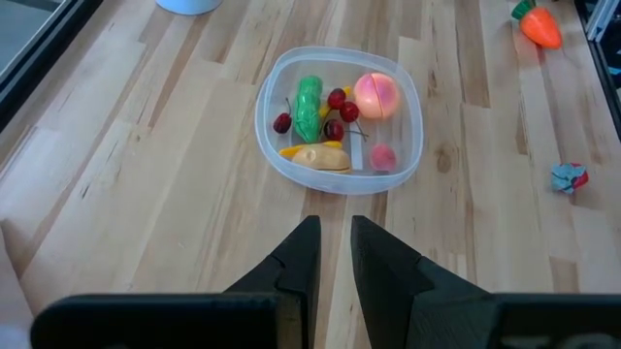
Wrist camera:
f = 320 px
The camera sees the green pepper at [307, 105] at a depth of 13.2 in.
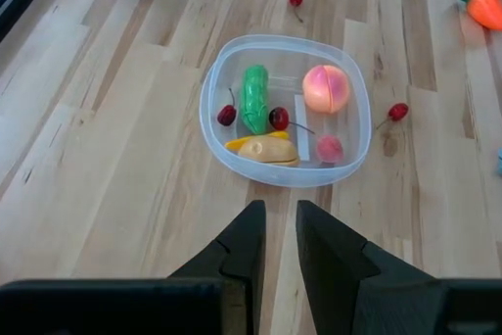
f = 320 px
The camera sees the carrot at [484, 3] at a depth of 18.8 in.
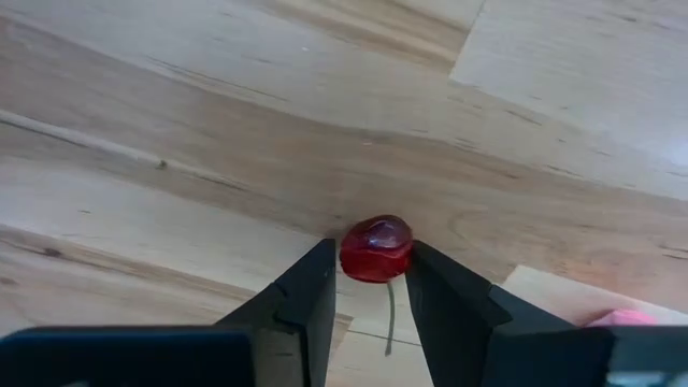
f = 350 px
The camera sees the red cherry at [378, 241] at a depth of 3.8 in.
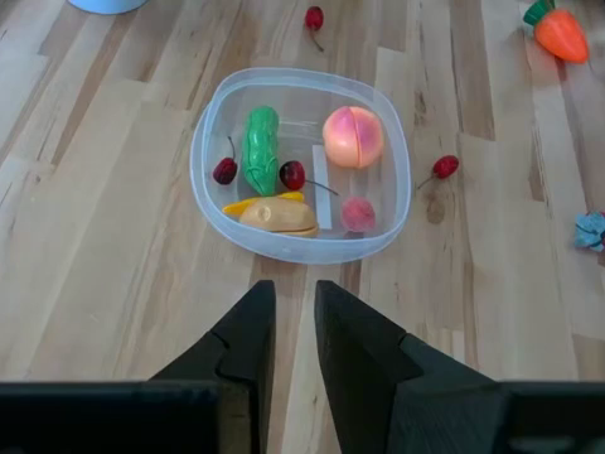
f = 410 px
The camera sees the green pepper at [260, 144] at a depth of 13.1 in.
